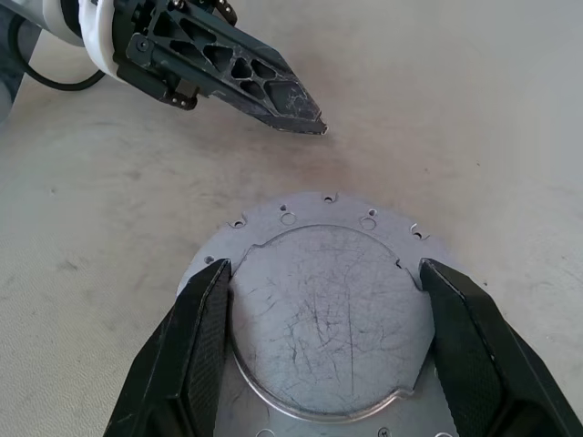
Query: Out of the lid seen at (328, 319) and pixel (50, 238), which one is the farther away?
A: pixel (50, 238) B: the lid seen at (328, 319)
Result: A
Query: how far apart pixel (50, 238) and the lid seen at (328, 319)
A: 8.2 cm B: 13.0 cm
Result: B
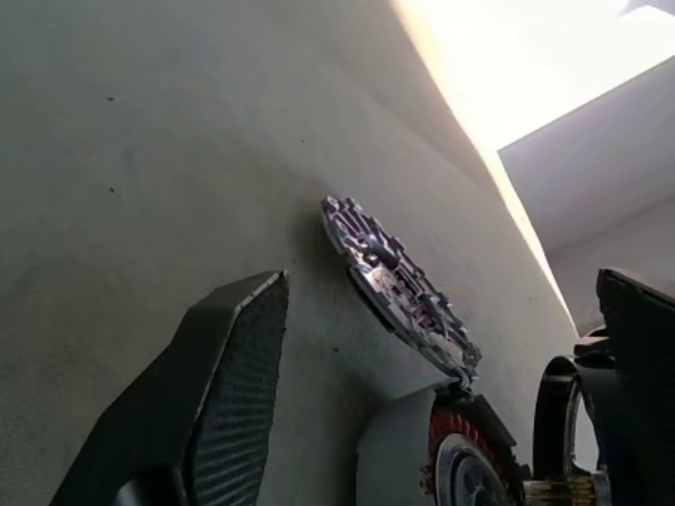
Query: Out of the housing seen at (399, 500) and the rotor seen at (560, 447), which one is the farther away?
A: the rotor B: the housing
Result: A
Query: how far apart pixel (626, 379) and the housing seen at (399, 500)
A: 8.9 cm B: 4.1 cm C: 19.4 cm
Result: A
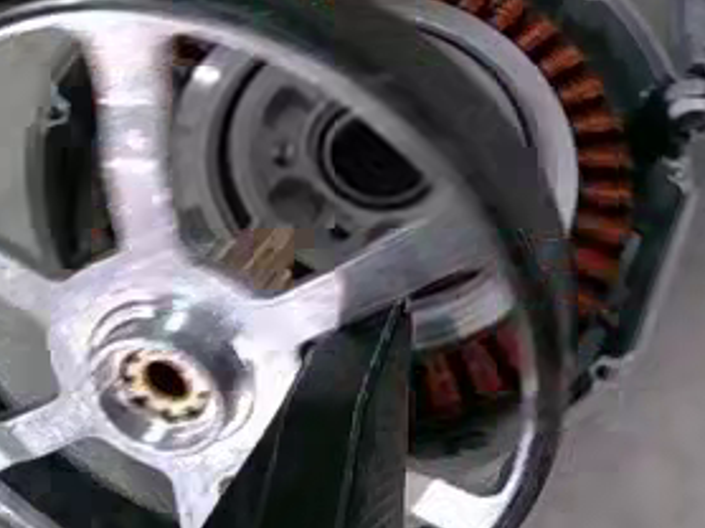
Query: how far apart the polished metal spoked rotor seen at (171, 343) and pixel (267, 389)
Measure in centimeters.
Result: 1.1 cm
